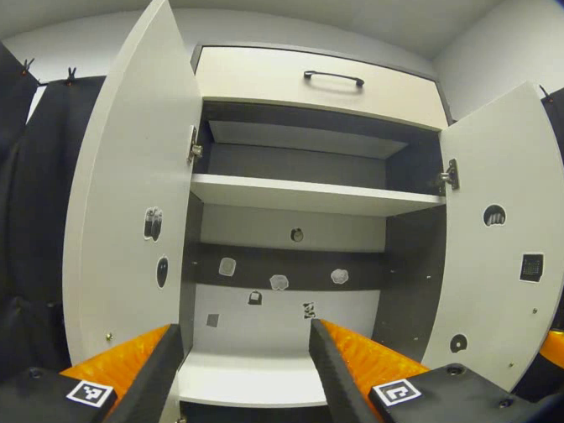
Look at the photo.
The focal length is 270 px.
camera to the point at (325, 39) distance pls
Around 1108 millimeters.
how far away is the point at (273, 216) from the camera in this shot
I'd say 320 millimeters.
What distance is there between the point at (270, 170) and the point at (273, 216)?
Roughly 74 millimeters in a straight line.
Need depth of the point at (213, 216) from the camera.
It's roughly 311 millimeters from the lens.
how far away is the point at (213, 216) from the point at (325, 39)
About 1330 millimeters apart.
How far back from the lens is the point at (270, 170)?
351 millimeters, roughly.
